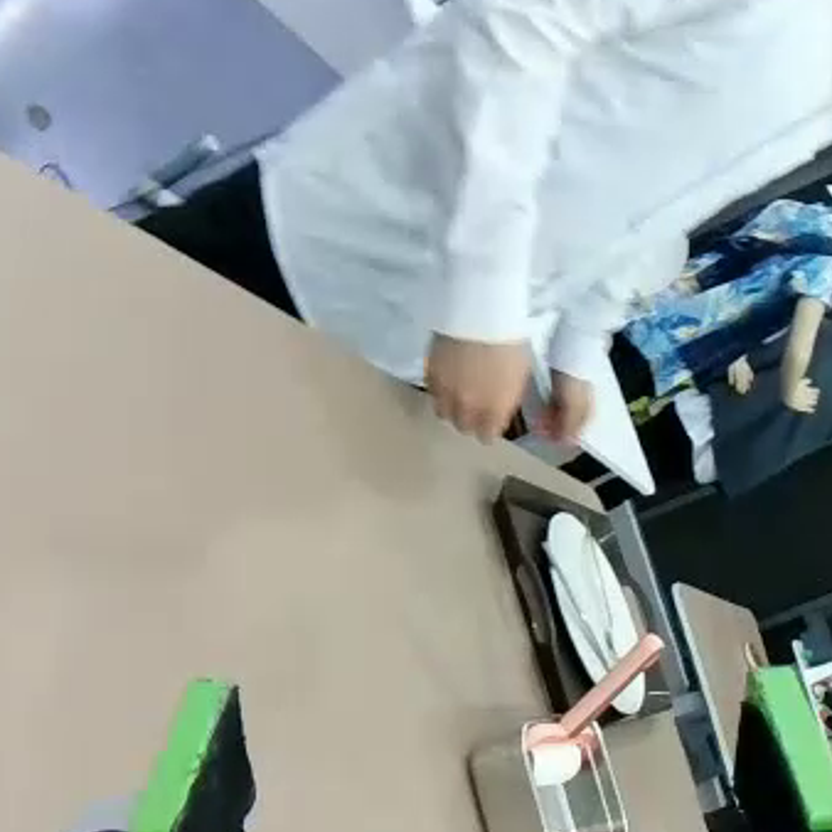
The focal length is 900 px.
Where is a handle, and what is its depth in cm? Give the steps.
Position in the image: (648, 646)
Edge pixels: (564, 734), (660, 638)
Span in the image = √((660 − 564)² + (734 − 638)²) = 136 px
Actual span ≈ 11.2 cm
Depth = focal length × actual span / span in the image = 900 × 11.2 / 136 = 74.1 cm
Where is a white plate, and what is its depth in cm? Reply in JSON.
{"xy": [589, 594], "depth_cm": 105.2}
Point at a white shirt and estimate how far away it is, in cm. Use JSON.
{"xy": [638, 60], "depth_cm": 71.9}
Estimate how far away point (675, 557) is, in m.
3.624
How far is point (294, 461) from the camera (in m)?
0.632
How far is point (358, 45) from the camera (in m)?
3.845
